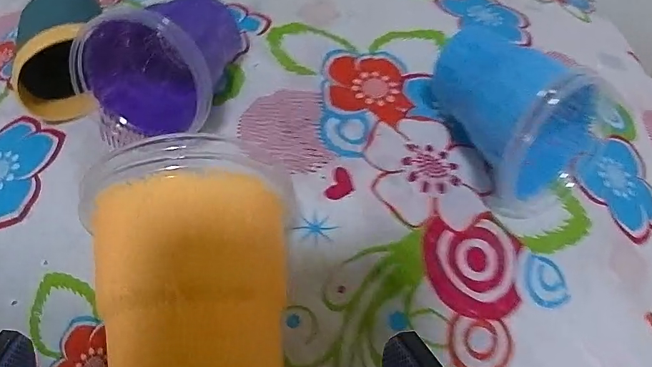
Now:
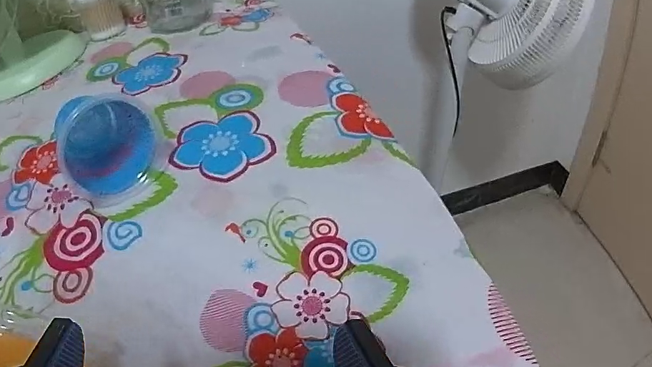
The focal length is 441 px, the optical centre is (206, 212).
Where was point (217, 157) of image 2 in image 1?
[619, 197]
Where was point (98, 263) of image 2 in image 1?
[516, 320]
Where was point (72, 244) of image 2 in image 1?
[469, 266]
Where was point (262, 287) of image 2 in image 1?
out of view
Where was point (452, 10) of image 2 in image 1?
out of view
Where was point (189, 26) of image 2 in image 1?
out of view
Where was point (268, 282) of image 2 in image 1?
out of view
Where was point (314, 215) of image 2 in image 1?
out of view
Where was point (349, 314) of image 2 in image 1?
out of view
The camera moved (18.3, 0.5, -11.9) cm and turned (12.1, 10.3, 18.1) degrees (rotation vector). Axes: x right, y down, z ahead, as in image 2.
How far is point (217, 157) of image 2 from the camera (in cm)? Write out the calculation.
In image 1: (619, 197)
Lens distortion: too large to triangulate
Estimated depth ≈ 32.7 cm
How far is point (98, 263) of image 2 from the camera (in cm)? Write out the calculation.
In image 1: (516, 320)
Lens distortion: too large to triangulate
Estimated depth ≈ 27.8 cm
